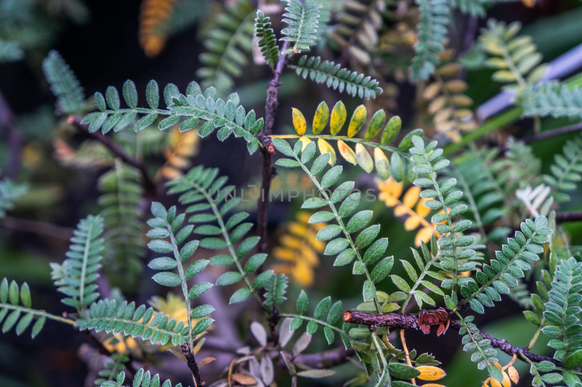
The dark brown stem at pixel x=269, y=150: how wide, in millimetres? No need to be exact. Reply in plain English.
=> 4 millimetres
